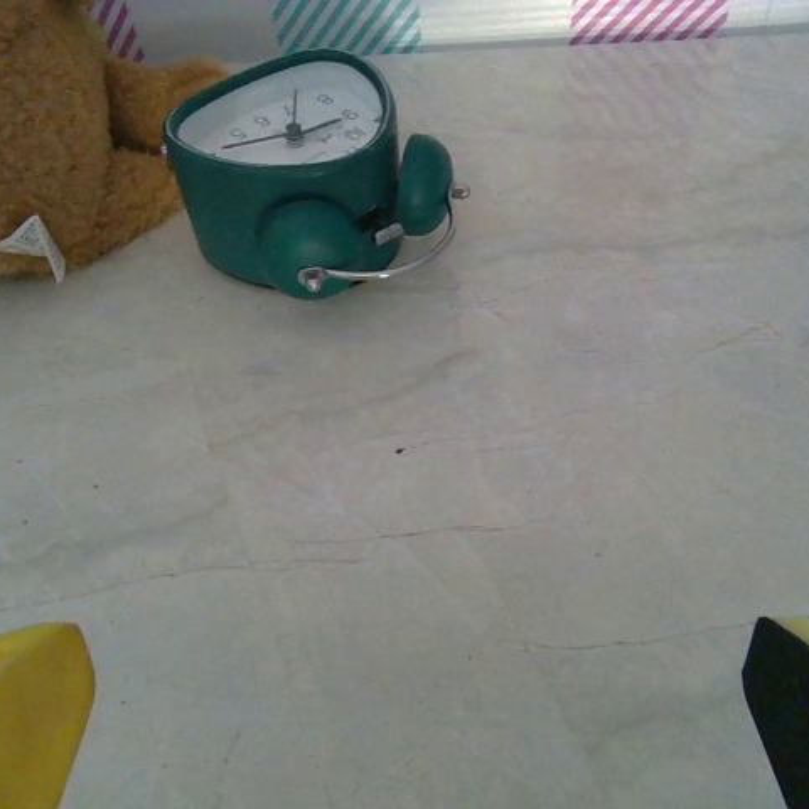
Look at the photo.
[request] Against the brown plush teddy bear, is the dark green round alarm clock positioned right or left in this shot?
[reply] Right.
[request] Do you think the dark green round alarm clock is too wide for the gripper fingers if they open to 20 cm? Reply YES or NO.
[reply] NO.
